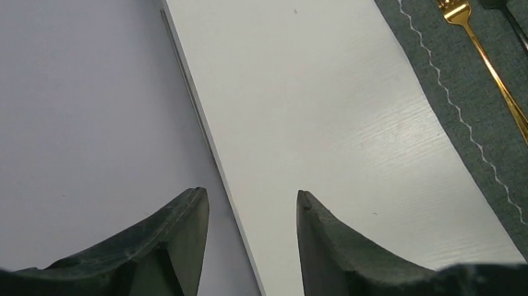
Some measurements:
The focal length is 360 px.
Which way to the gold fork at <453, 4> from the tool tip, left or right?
right
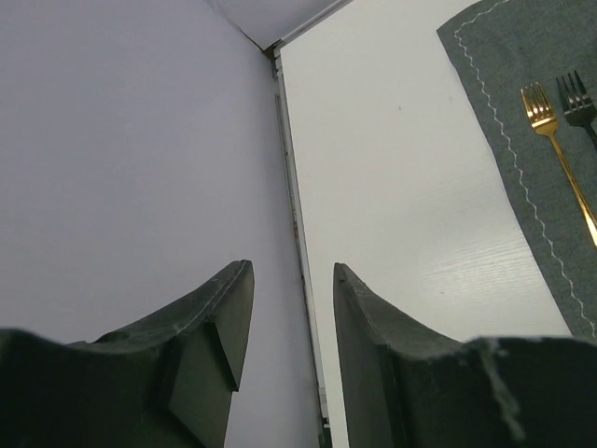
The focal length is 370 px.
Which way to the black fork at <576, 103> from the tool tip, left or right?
right
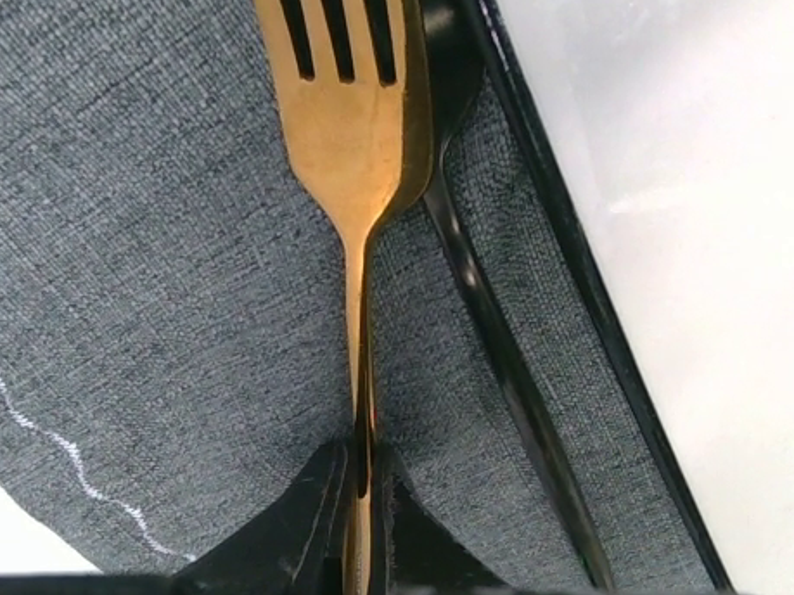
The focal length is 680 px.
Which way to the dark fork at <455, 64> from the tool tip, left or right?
right
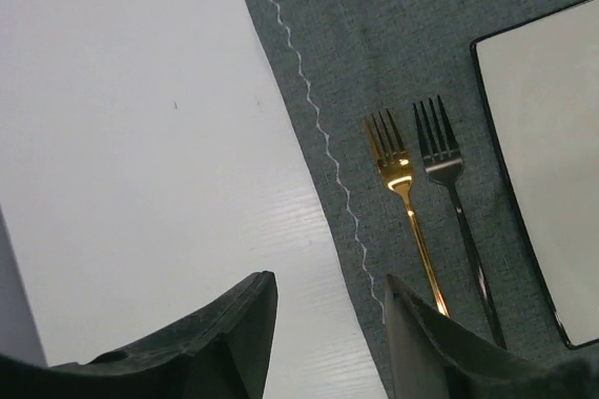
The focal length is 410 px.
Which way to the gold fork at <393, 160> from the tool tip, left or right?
right
